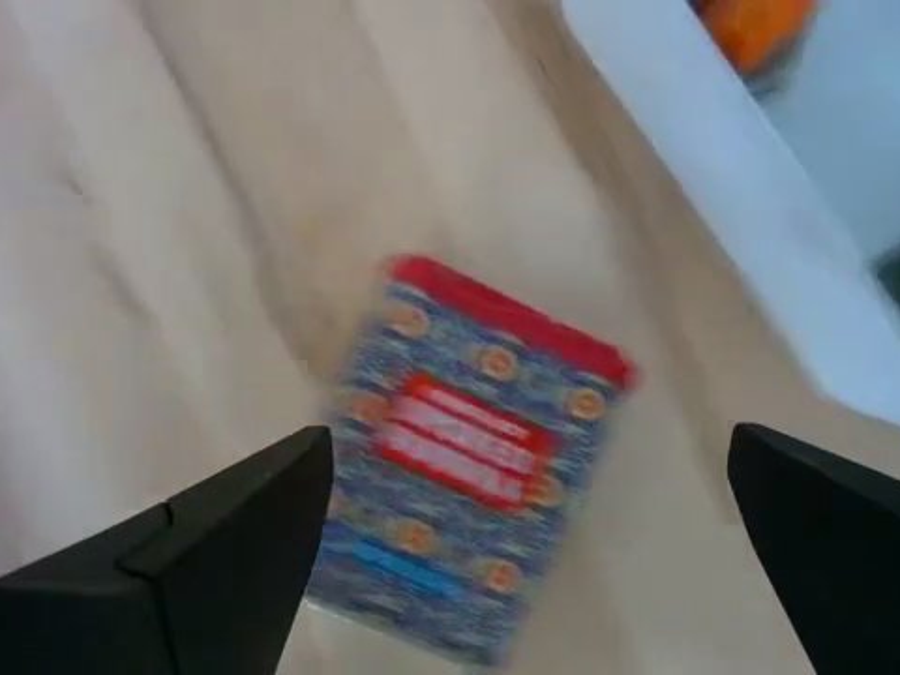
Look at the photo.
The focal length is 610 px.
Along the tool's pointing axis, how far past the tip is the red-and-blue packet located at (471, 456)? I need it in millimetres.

The red-and-blue packet located at (471, 456) is 25 millimetres ahead.

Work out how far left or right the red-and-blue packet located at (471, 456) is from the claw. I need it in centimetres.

Best guess: 1.2 centimetres to the left.

